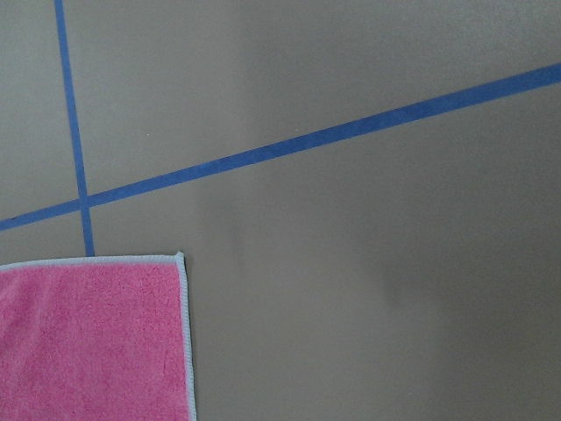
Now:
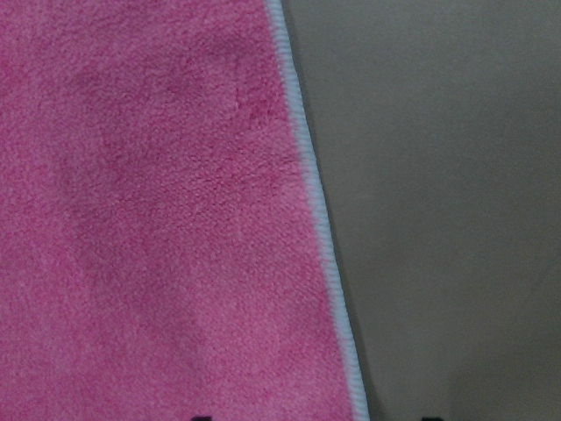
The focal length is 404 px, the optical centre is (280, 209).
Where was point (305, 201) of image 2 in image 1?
out of view
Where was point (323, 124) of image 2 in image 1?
[201, 399]
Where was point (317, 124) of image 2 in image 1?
[198, 398]
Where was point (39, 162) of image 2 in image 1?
[71, 366]
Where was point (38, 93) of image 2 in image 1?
[76, 329]
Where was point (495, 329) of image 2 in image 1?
out of view
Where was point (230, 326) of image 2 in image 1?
out of view
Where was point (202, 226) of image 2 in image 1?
out of view
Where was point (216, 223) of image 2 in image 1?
out of view
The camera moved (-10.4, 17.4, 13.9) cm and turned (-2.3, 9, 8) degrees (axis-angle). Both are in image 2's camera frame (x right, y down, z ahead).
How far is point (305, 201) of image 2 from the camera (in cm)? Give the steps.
Same point in image 1: out of view, so can't triangulate
Depth: about 16.0 cm
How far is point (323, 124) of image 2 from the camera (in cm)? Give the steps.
Same point in image 1: (201, 399)
Lens distortion: small
With the camera's turn undone = (201, 399) rotated by (2.3, -9, -8) degrees = (162, 400)
Parallax in y = 400 - 124 = 276 px
Pixels from centre = 400 - 209 = 191 px
Depth = (focal length * move down - pixels from centre * move ahead) / parallax = (404 * 17.4 - 191 * 13.9) / 276 = (7029.6 - 2654.9) / 276 = 4374.7 / 276 = 15.9 cm
